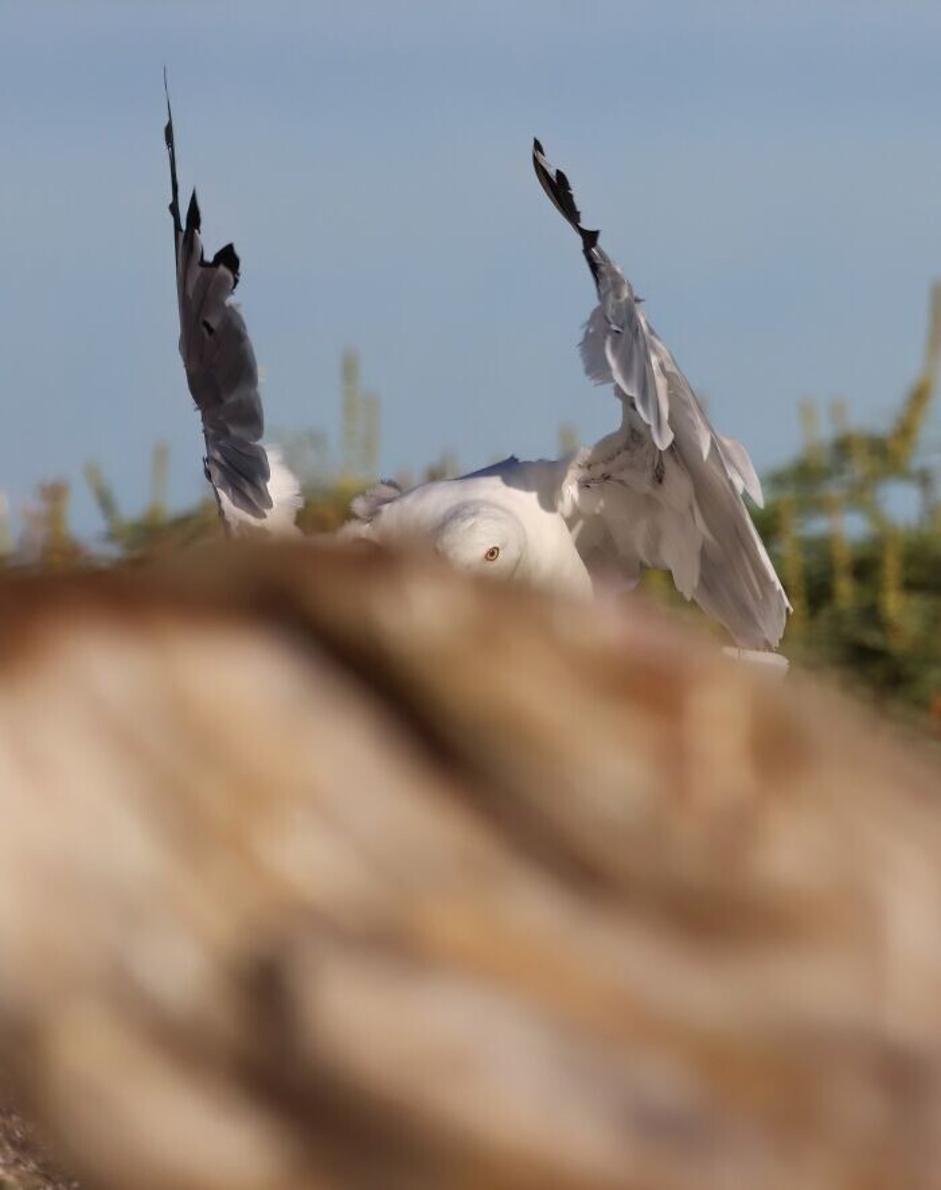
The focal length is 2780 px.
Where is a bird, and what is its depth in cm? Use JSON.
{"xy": [515, 499], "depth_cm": 169.8}
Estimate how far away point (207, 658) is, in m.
0.733
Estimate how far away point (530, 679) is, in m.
0.736
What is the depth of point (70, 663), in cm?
73.2
